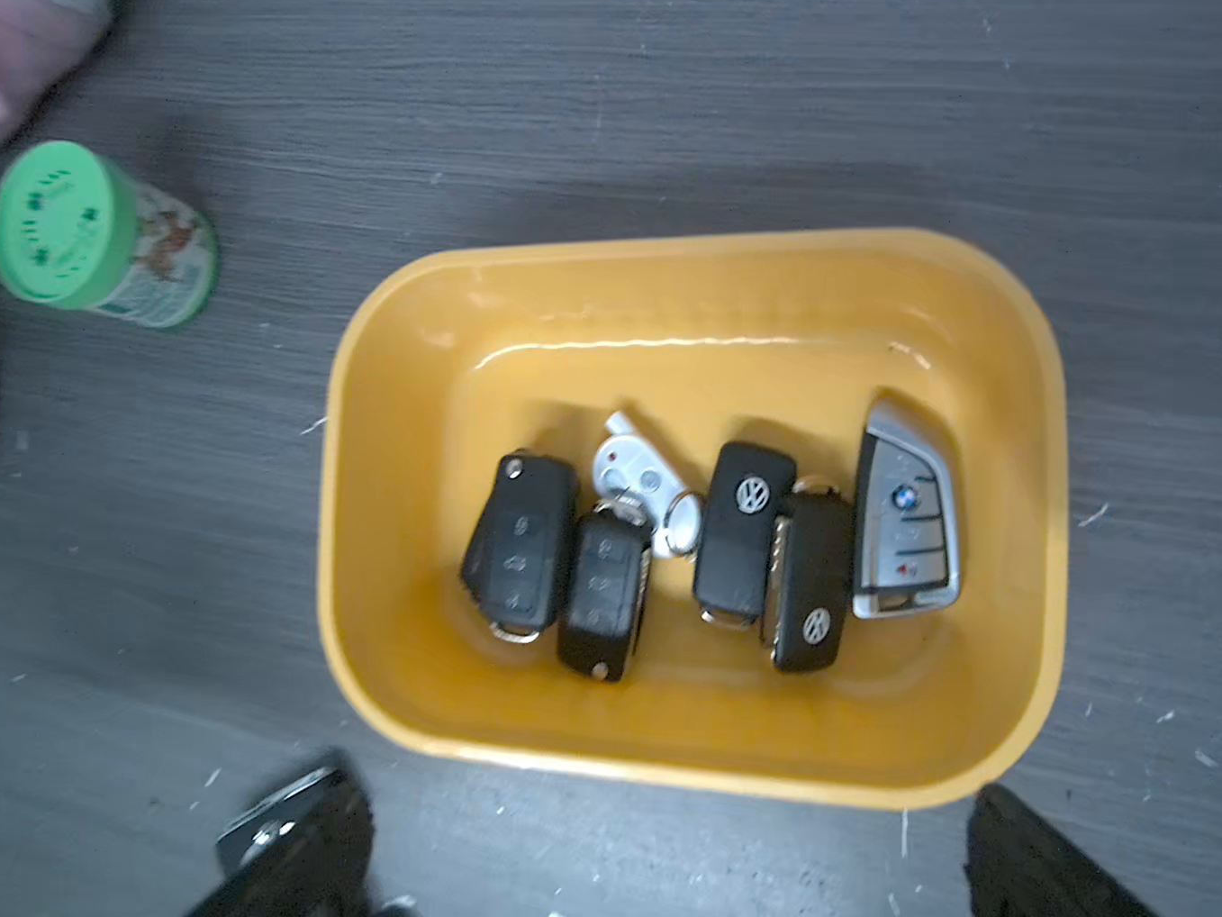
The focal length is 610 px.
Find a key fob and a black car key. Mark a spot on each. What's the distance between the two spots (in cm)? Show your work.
Key fob: at (756, 472), depth ≈ 23.6 cm
Black car key: at (613, 550), depth ≈ 24.0 cm
Difference in the image plane ≈ 6.3 cm
Depth difference = 24.0 − 23.6 = 0.4 cm
Straight-line distance = √(difference in the image plane² + depth difference²) = √(6.3² + 0.4²) = 6.3 cm
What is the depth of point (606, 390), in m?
0.27
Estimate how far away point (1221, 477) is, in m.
0.22
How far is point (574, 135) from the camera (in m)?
0.28
